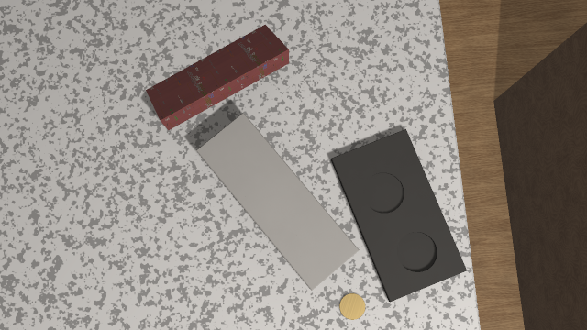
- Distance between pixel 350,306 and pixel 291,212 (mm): 100
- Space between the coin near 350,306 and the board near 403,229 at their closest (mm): 20
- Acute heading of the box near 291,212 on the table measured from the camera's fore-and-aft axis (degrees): 42
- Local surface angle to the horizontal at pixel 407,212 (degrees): 0
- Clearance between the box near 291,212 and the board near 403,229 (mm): 10
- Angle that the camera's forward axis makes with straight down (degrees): 9
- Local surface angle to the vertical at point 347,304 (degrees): 90
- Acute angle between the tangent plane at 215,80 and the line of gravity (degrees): 47
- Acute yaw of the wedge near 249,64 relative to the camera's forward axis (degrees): 58
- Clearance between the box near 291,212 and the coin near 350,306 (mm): 23
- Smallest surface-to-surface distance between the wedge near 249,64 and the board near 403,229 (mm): 99
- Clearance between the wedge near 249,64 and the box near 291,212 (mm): 26
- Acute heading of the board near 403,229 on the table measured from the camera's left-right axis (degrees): 68
